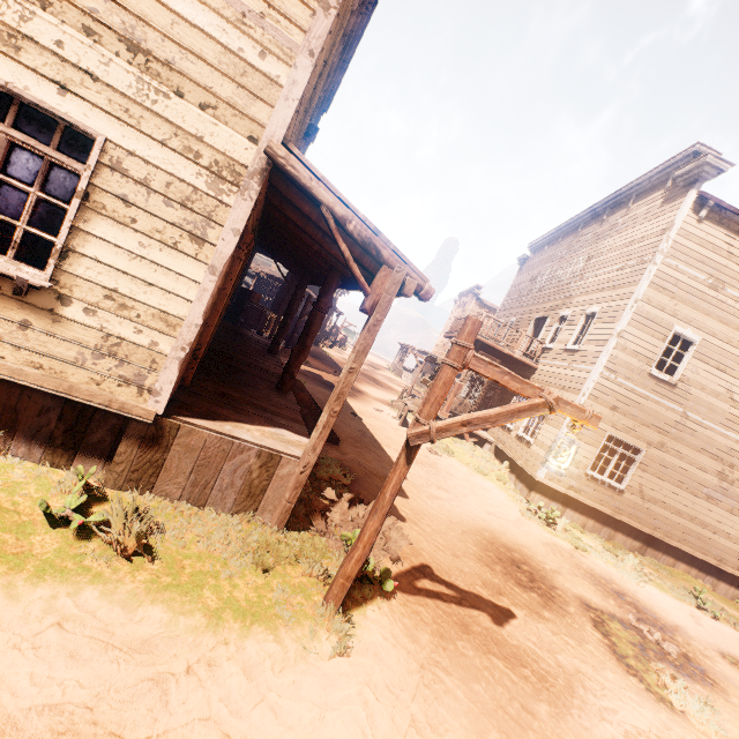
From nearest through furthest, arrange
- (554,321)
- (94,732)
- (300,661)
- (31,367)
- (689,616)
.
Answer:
(94,732), (300,661), (31,367), (689,616), (554,321)

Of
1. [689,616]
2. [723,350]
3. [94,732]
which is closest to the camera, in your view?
[94,732]

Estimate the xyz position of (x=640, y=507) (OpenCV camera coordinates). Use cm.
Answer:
(910, 464, 1241)

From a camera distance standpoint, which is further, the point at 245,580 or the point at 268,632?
the point at 245,580

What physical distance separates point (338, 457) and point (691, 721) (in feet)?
21.9

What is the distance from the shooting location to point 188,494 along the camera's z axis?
439cm

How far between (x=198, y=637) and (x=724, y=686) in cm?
898

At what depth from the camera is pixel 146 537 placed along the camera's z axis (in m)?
3.70

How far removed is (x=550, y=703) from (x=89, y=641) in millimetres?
4628

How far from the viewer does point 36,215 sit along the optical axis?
9672mm

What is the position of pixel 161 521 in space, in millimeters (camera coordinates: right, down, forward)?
(-2203, 1605, 3906)

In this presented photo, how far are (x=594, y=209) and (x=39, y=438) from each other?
69.3 ft

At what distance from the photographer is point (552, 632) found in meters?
5.55

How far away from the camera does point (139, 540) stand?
3367 millimetres

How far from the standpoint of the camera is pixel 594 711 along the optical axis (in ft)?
14.1

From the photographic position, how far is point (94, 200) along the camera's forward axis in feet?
11.5

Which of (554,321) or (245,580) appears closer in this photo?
(245,580)

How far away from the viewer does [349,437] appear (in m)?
10.4

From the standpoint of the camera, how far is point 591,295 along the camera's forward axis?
14.5m

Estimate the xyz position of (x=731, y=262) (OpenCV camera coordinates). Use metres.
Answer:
(11.46, -3.38, 11.70)

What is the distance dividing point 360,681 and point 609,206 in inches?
771

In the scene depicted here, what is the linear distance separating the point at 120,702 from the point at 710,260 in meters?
16.5

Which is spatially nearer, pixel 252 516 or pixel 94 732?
pixel 94 732
